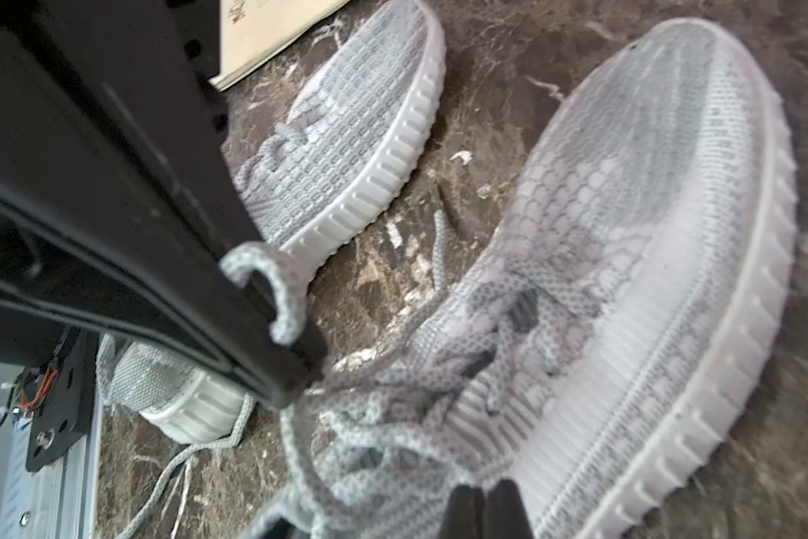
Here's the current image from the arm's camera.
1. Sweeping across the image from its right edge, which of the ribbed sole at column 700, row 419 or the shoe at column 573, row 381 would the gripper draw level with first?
the ribbed sole
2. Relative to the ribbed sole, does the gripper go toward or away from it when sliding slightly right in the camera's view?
toward
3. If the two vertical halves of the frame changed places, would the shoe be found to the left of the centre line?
yes
